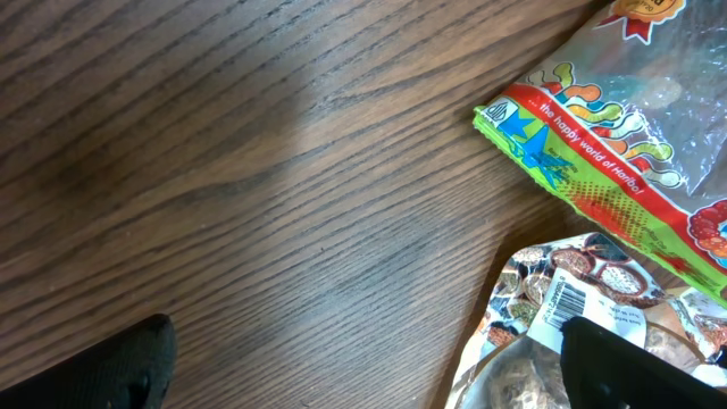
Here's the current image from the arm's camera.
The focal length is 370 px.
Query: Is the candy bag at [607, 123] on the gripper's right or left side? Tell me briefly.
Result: Confirmed: right.
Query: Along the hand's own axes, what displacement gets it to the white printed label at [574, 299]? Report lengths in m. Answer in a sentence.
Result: Shift 0.101 meters right, 0.045 meters down and 0.067 meters forward.
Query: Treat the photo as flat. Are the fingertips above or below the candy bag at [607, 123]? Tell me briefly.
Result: The fingertips appear below the candy bag at [607, 123] in the photo.
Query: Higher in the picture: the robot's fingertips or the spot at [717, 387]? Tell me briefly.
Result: In the picture, the robot's fingertips appear higher than the spot at [717, 387].
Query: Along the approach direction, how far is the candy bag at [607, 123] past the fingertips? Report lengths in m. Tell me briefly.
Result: 0.065 meters ahead.
